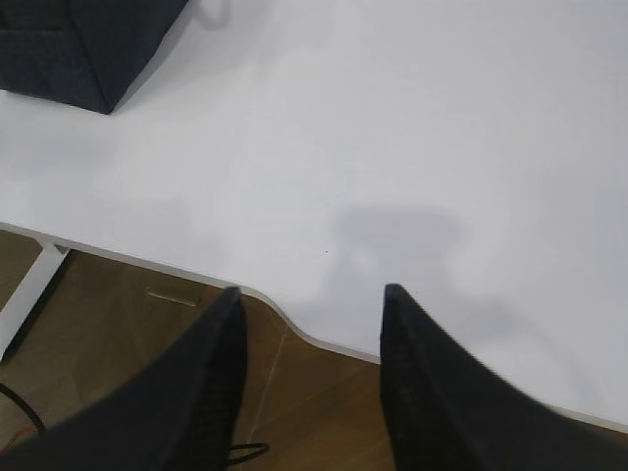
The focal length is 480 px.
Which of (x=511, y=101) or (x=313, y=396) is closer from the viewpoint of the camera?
(x=511, y=101)

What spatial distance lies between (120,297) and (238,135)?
0.916m

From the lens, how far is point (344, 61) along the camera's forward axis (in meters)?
0.509

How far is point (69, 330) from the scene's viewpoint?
1.168m

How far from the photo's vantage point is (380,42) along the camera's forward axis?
0.528m

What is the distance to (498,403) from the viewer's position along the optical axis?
0.071 meters

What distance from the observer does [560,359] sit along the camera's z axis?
0.341 metres

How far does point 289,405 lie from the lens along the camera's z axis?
43.46 inches

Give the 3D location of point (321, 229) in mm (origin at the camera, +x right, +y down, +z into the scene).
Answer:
(4, 9, 395)

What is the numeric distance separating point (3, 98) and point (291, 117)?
11.13 inches

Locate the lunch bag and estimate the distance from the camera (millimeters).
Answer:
(79, 50), 391 millimeters

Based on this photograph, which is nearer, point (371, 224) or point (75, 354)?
point (371, 224)

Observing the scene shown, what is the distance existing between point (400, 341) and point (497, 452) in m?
0.039

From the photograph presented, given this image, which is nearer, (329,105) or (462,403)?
(462,403)

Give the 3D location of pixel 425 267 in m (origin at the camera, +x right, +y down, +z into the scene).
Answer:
(0.086, 0.039, 0.378)

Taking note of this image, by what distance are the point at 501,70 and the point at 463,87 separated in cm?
5.3

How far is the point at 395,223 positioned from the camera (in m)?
0.400

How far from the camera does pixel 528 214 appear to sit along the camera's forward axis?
1.335ft
